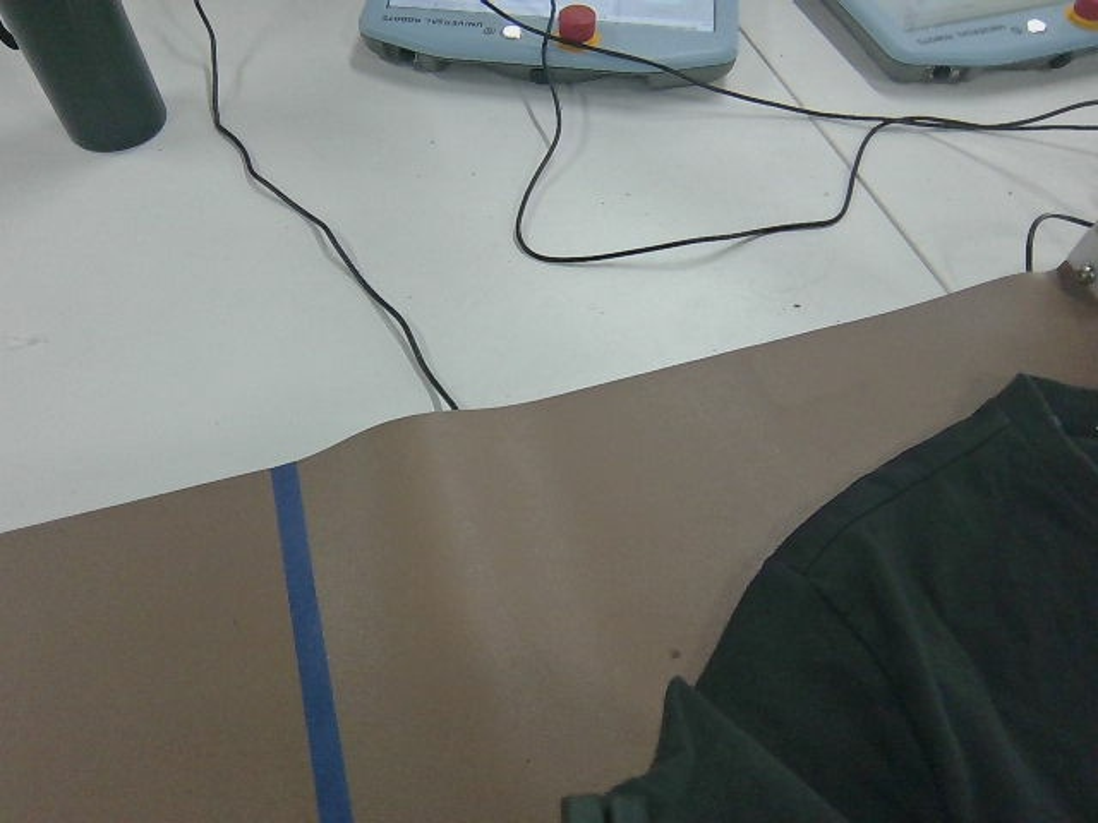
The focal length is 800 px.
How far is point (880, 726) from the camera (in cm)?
26.0
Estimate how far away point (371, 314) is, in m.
0.498
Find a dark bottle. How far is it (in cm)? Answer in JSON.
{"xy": [81, 50], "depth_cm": 51.9}
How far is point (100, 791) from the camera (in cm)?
25.0
